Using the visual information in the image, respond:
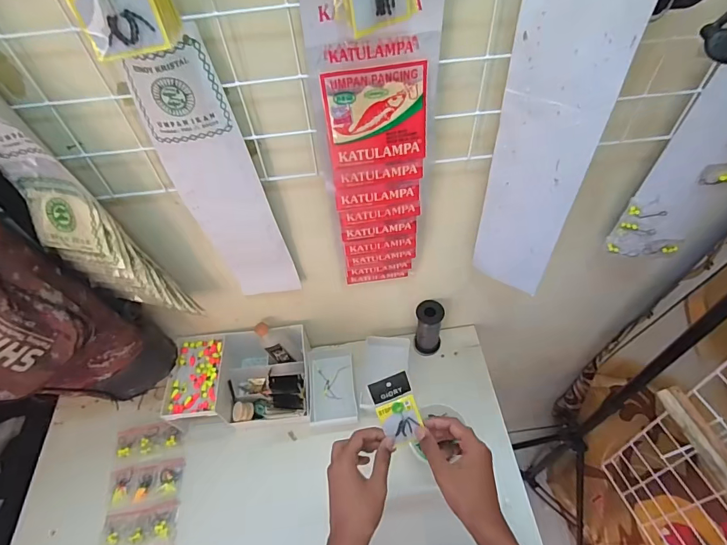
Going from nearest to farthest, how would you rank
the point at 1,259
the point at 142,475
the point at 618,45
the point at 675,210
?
the point at 618,45 < the point at 1,259 < the point at 675,210 < the point at 142,475

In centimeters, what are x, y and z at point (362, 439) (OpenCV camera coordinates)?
(-0.2, 20.3, 50.6)

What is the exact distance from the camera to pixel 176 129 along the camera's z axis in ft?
1.32

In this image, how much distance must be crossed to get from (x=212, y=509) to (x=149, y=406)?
23.0 centimetres

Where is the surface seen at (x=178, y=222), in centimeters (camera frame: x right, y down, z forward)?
(-23.9, -6.5, 53.9)

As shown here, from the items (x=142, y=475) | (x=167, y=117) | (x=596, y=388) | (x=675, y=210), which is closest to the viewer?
(x=167, y=117)

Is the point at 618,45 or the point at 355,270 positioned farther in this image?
the point at 355,270

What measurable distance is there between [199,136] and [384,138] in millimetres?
184

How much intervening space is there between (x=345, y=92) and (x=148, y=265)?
0.32 meters

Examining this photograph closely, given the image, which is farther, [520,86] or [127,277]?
[127,277]

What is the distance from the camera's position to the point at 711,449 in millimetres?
556

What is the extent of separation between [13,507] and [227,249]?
1.917 ft

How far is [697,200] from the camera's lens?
53.6 cm

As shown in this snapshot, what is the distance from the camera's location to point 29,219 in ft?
1.53

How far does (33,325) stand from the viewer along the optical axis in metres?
0.48

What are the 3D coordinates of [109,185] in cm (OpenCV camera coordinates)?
(-29.0, -9.9, 47.9)

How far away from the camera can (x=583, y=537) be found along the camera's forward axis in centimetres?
110.4

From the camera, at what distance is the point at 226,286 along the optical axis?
0.65 metres

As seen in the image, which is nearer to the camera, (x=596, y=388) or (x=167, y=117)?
(x=167, y=117)

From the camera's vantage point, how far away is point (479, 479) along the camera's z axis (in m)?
0.47

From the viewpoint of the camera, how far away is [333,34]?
35.7 centimetres

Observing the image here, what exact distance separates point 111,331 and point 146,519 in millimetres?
319

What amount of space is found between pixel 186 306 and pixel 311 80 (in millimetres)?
370
